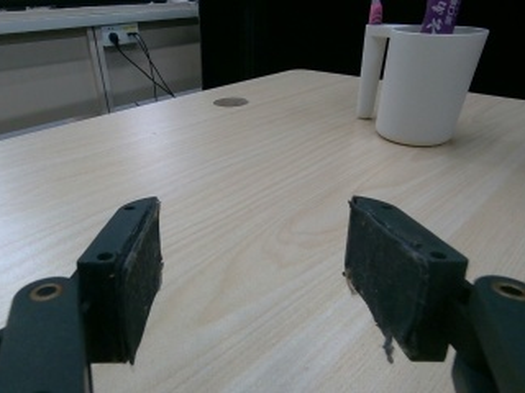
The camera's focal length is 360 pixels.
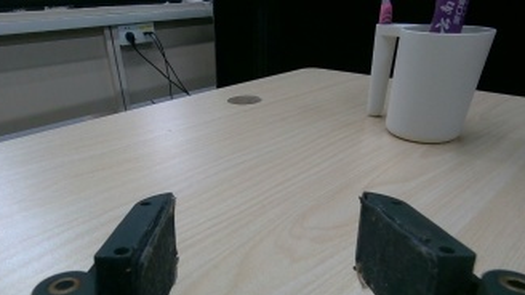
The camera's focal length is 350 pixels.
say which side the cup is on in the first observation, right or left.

right

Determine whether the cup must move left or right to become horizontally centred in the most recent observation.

left

